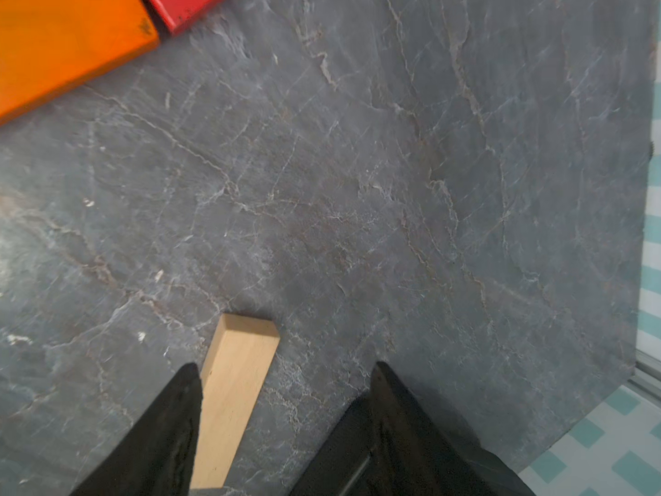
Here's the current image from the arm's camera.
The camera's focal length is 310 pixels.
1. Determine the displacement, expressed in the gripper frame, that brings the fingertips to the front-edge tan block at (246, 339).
left 0.8 in, then down 1.2 in, then forward 1.8 in
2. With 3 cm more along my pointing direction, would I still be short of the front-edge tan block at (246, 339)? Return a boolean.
true
